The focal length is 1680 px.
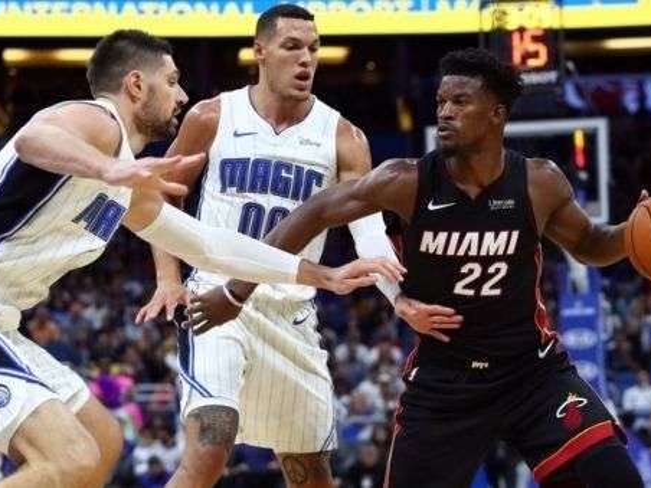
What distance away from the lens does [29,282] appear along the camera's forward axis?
6.39 metres

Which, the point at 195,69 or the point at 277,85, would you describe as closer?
the point at 277,85

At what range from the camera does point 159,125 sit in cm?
657

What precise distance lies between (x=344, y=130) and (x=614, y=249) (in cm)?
158

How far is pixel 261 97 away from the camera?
795 cm

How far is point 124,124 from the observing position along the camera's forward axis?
21.4 ft

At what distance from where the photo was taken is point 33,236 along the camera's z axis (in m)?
6.24

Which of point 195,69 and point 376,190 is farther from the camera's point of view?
point 195,69

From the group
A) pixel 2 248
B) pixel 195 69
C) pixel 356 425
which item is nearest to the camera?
pixel 2 248

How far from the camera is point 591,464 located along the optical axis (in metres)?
6.49

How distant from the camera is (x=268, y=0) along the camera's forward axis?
23.4 meters

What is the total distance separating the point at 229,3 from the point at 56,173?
17813 millimetres

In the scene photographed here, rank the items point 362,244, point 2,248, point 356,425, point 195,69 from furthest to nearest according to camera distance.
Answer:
1. point 195,69
2. point 356,425
3. point 362,244
4. point 2,248

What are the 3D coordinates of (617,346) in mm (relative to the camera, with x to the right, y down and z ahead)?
(3465, 1215, 19971)

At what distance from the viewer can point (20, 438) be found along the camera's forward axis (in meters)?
6.00

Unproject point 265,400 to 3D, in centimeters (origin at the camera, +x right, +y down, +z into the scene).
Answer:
(-28, 73, 775)

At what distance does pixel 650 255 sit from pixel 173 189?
6.73ft

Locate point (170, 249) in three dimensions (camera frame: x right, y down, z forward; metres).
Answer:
(-0.64, 0.02, 6.91)

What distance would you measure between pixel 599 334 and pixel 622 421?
3.12ft

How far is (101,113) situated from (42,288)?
0.75 m

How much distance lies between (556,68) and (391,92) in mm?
13922

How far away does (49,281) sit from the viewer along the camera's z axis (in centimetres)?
654

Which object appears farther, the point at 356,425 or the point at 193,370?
the point at 356,425
